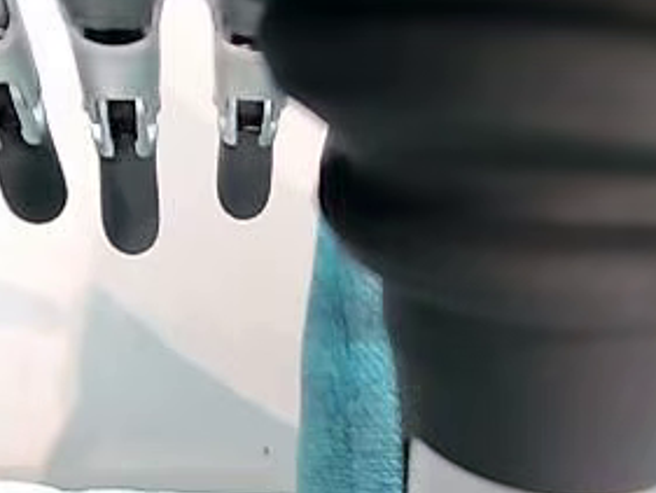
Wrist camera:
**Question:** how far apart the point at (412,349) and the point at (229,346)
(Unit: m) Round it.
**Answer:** The distance is about 0.20 metres.

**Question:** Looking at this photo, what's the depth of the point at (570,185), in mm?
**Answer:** 56 millimetres, roughly.

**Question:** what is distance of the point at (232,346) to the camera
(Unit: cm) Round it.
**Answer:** Estimated at 26 centimetres.

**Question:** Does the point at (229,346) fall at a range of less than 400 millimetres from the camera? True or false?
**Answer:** True.

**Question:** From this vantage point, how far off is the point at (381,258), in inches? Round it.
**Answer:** 2 inches or so.

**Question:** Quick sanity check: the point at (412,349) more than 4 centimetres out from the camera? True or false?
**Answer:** True.

